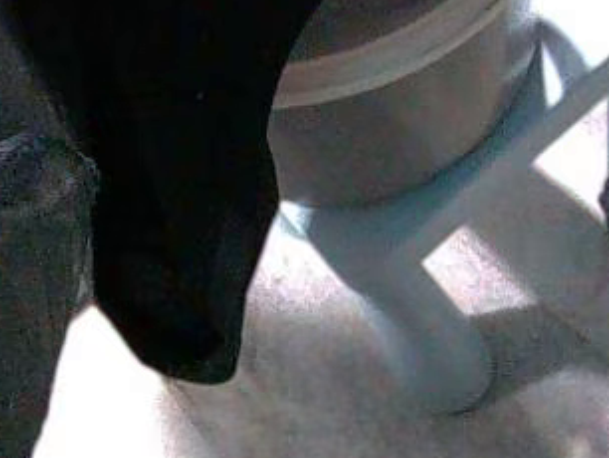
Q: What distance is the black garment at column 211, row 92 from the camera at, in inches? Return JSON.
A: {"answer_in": 9.5}
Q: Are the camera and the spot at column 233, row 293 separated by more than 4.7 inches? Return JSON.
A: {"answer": true}
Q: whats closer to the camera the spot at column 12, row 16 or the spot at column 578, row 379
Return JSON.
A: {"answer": "spot at column 12, row 16"}
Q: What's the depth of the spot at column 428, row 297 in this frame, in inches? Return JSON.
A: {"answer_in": 22.5}
